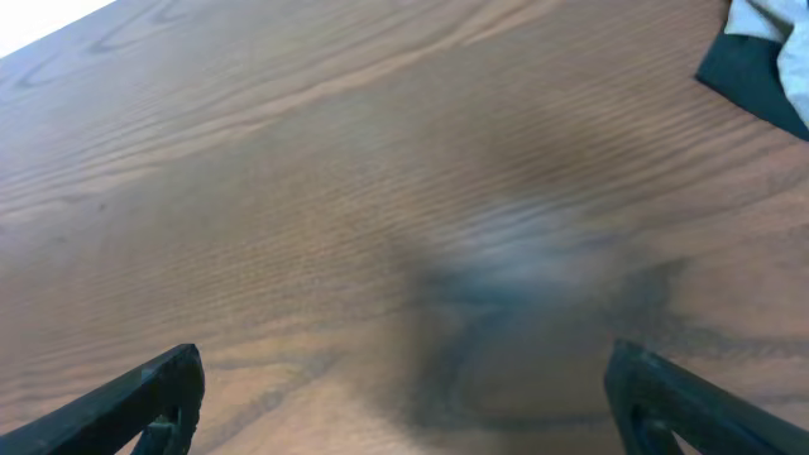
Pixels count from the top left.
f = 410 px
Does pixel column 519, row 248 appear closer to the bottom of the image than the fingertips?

Nope.

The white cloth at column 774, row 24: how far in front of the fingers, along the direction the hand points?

14.6 centimetres.

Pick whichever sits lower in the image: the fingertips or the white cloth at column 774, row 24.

The fingertips.

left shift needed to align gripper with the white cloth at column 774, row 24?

Nope.

